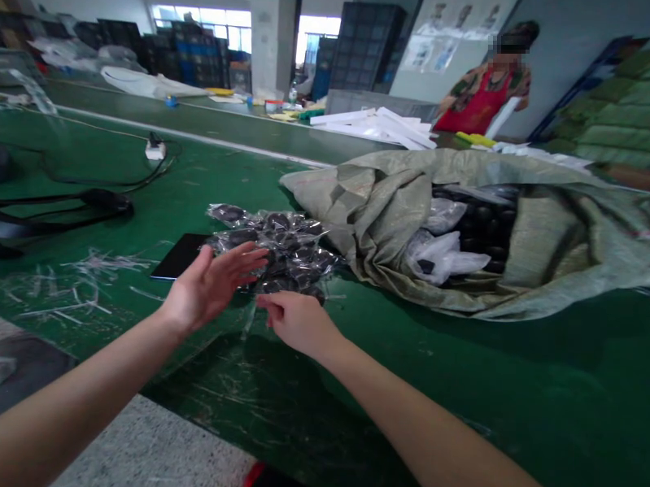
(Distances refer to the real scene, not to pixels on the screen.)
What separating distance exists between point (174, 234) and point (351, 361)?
49.5cm

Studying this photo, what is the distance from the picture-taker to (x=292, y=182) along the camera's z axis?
0.756 meters

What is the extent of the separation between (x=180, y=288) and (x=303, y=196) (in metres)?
0.495

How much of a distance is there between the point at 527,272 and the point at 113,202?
0.834 m

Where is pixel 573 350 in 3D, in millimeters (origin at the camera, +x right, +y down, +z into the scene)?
(422, 245, 454)

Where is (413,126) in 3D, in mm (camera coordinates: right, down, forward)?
(437, -778, 1392)

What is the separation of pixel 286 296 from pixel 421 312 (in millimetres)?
275

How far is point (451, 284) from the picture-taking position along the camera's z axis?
19.64 inches

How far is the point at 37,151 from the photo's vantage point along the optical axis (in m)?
0.768

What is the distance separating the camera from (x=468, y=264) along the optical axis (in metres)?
0.486

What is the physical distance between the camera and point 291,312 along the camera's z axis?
0.289 metres

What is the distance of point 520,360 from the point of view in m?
0.401

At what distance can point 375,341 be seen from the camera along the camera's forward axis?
383 millimetres

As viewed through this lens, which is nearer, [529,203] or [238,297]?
[238,297]

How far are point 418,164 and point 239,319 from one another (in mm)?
672

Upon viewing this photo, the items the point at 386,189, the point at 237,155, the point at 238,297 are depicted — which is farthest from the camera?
the point at 237,155

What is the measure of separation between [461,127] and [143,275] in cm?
246.9

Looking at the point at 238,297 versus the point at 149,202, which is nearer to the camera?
the point at 238,297

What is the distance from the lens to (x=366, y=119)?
1.464m

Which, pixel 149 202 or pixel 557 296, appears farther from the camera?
pixel 149 202

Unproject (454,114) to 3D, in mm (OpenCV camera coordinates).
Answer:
(967, -1288, 2133)

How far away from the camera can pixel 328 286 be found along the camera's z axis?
18.70 inches

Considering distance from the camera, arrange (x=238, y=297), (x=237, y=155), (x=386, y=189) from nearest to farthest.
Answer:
(x=238, y=297)
(x=386, y=189)
(x=237, y=155)
